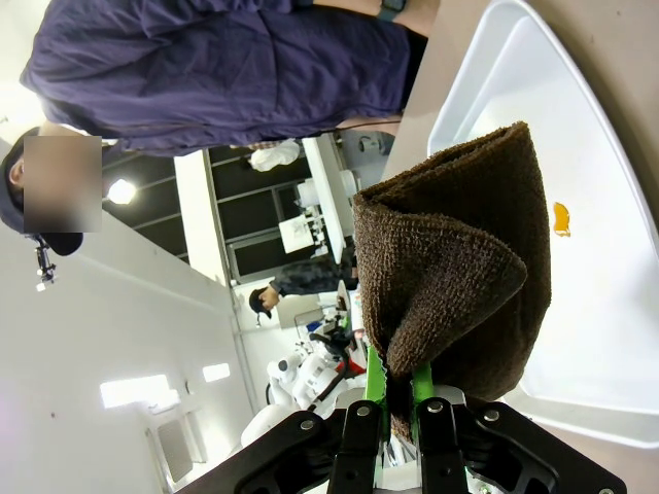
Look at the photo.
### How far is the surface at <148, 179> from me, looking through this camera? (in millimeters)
Estimated at 5751 millimeters.

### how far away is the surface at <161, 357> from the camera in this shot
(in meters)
The depth is 3.05 meters.

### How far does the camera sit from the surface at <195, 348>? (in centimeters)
Roughly 396 centimeters from the viewpoint.

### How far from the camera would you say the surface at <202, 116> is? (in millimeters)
The surface at <202, 116> sits about 570 millimeters away.

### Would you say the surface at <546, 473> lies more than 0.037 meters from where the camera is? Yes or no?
Yes

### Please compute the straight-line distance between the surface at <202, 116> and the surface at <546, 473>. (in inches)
About 25 inches apart.

